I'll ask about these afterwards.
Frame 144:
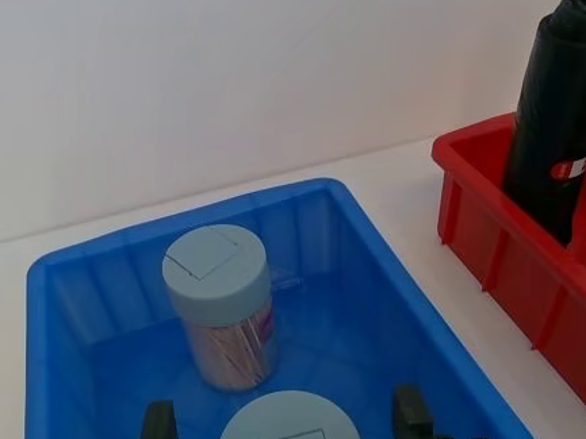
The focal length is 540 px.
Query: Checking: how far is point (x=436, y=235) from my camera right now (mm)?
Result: 369
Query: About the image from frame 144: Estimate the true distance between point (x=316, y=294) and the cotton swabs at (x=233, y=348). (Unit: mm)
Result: 93
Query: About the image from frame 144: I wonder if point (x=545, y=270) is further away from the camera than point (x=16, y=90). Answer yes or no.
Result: no
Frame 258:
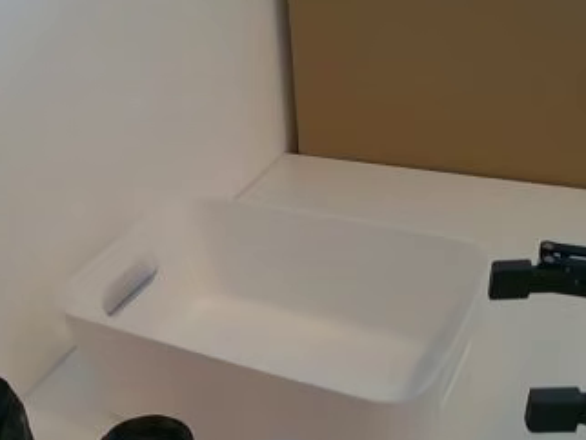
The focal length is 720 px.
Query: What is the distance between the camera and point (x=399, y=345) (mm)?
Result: 628
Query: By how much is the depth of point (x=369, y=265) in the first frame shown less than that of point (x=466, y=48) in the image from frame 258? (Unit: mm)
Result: 589
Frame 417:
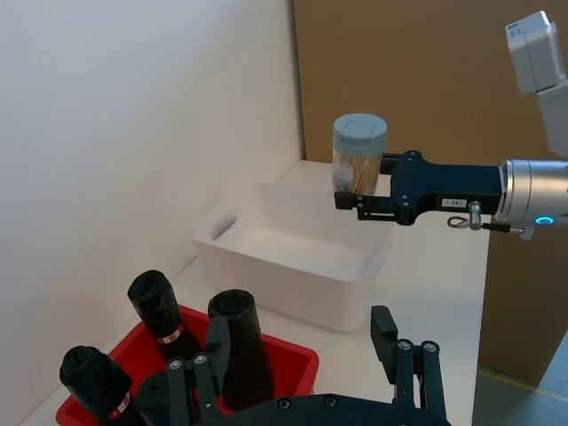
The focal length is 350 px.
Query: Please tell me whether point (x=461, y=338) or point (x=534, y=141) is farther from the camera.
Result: point (x=534, y=141)
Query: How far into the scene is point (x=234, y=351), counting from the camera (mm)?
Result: 359
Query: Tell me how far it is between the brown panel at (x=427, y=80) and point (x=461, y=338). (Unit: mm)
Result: 549
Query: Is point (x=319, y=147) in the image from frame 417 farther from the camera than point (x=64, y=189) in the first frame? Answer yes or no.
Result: yes
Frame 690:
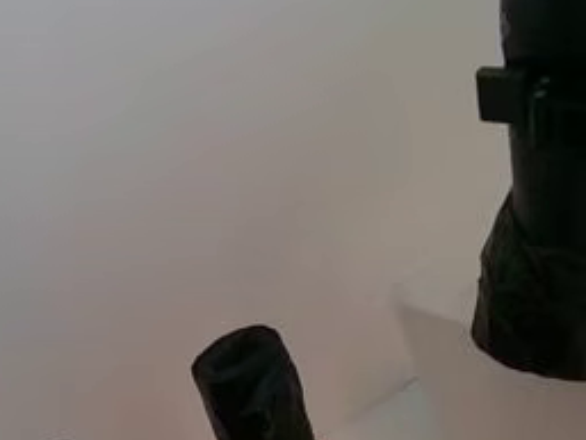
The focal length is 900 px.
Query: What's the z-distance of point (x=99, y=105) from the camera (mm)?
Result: 513
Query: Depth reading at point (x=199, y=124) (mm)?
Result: 549
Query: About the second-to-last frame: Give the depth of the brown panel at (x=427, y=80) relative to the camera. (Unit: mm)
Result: 765
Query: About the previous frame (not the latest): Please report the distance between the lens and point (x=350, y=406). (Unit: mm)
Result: 125
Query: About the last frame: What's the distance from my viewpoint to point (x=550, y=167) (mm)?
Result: 309
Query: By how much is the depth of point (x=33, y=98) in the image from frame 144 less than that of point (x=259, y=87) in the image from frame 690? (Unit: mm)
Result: 240
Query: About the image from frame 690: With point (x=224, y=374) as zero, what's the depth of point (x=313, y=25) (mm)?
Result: 195
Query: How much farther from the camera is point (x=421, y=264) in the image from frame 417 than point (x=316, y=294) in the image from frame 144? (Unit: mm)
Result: 276
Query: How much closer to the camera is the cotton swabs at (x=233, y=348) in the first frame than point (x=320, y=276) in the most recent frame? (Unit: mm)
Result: 369
